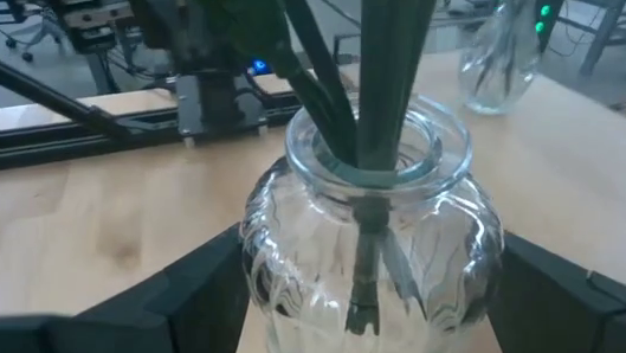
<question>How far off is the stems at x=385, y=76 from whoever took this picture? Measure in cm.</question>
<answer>Roughly 6.4 centimeters.</answer>
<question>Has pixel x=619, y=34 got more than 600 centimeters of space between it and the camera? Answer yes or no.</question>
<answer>no</answer>
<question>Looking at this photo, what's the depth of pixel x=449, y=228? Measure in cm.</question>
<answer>Close to 7.9 centimeters.</answer>
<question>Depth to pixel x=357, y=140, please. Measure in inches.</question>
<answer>2.9 inches.</answer>
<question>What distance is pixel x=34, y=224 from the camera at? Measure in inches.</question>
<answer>16.7 inches or so.</answer>
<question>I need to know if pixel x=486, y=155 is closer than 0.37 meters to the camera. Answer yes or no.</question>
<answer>yes</answer>
